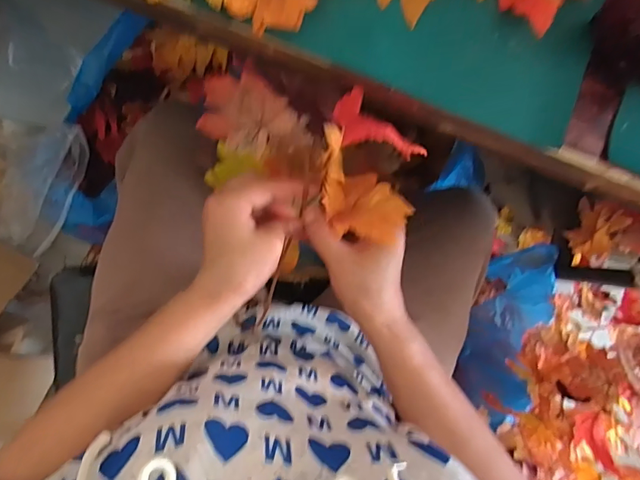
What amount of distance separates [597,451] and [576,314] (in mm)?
285

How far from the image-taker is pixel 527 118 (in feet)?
1.208

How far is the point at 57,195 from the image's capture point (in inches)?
29.53

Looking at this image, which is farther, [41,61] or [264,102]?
[41,61]

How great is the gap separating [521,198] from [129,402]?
1.152 m

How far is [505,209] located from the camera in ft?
3.922

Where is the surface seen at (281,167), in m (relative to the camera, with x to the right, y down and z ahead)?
(-0.037, -0.069, 0.415)

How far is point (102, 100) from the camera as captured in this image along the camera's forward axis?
83.2cm

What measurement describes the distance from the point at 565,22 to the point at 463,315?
0.361 meters

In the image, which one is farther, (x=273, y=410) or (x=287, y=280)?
(x=287, y=280)

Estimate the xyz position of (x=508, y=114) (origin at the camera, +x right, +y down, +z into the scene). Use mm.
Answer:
(152, -102, 368)

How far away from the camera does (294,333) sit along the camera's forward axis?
1.444ft

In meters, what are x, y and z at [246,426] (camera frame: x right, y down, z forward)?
(-0.045, 0.113, 0.261)

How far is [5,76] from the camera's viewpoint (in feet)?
3.018

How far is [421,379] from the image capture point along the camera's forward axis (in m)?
0.358

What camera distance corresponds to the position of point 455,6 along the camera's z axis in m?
0.355

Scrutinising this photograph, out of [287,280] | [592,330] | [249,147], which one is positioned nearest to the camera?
[249,147]

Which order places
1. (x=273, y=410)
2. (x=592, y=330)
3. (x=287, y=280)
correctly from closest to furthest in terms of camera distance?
1. (x=273, y=410)
2. (x=287, y=280)
3. (x=592, y=330)

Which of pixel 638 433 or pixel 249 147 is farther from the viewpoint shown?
pixel 638 433

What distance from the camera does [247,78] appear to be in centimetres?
37.9

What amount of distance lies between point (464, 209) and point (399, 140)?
0.968ft

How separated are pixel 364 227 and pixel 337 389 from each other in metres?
0.134

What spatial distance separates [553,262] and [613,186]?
569 millimetres
